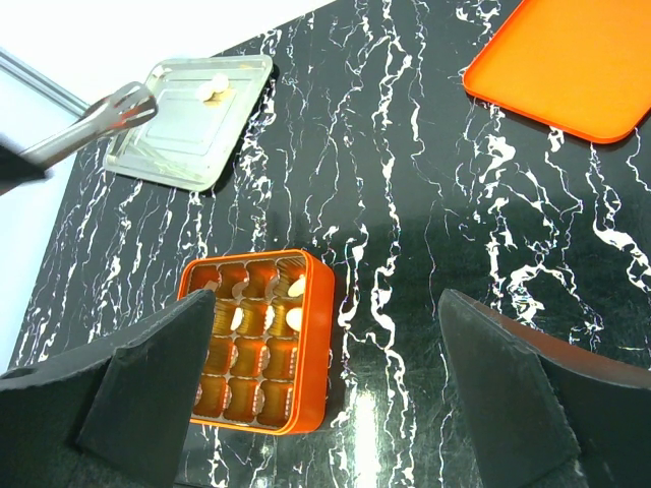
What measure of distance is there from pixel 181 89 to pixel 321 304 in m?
0.567

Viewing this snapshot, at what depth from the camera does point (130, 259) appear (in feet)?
2.131

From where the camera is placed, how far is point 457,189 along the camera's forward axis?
42.9 cm

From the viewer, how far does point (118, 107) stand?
36.5 cm

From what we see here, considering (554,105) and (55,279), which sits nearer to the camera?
(554,105)

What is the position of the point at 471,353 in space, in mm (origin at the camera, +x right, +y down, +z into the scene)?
(42, 31, 118)

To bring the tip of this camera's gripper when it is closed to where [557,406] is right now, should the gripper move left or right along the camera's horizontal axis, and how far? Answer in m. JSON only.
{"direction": "right", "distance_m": 0.044}

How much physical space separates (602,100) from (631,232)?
140mm

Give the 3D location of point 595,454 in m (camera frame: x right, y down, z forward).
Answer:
(0.043, 0.033, 0.064)

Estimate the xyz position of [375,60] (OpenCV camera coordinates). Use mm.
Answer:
(64, -262, 552)

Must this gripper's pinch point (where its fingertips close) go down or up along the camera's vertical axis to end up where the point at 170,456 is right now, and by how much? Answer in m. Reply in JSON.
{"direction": "down", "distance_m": 0.039}

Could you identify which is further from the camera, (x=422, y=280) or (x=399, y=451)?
(x=422, y=280)

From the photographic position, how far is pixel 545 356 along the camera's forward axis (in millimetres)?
83

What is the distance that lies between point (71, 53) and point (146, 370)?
0.962 meters

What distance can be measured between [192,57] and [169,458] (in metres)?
0.831

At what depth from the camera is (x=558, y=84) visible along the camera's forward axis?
41.4cm

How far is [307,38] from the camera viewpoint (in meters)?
0.640

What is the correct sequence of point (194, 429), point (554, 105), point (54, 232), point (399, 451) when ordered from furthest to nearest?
point (54, 232) > point (194, 429) > point (554, 105) > point (399, 451)

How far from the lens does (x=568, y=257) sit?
0.356 metres

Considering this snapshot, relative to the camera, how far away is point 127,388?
8.7 centimetres

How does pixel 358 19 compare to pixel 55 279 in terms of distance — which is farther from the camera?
pixel 55 279

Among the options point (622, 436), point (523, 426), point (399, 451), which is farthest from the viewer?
point (399, 451)

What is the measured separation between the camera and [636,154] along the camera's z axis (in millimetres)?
360

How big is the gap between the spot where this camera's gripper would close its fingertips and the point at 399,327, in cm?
27.3

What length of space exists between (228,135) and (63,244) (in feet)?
1.355

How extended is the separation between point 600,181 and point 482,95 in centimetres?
15.8

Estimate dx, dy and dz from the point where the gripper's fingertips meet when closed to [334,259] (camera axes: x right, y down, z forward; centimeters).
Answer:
(0.7, -0.6, 32.1)
